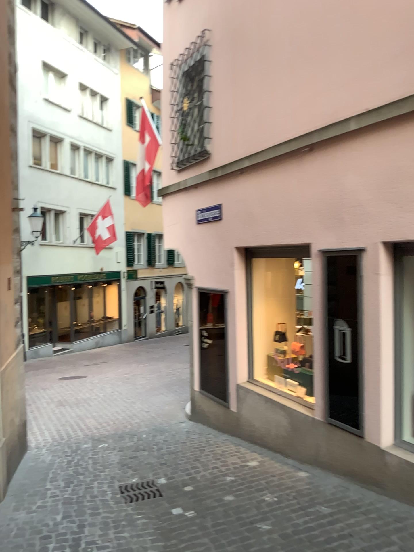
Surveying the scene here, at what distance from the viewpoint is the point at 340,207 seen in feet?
13.7

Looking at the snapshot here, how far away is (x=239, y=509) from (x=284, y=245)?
2.58 m

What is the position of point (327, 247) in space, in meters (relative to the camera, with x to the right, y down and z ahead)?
(1.14, -0.25, 4.36)

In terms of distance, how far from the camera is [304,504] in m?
3.79

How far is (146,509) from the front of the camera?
397 centimetres

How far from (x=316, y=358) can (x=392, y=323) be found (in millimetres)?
903

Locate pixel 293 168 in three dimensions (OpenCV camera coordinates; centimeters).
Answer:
(88, -110, 475)

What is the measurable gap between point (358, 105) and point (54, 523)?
14.2 ft

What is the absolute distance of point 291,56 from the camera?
4.73 meters

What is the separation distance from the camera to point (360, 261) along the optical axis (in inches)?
156

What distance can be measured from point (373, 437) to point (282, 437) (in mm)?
1241

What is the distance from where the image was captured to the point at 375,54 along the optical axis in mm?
3791

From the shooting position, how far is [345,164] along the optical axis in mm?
4117

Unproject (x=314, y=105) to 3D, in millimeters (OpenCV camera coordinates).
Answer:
(1029, -1623, 4414)

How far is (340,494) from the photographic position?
3.92 metres

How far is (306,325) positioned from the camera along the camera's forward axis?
15.4 feet
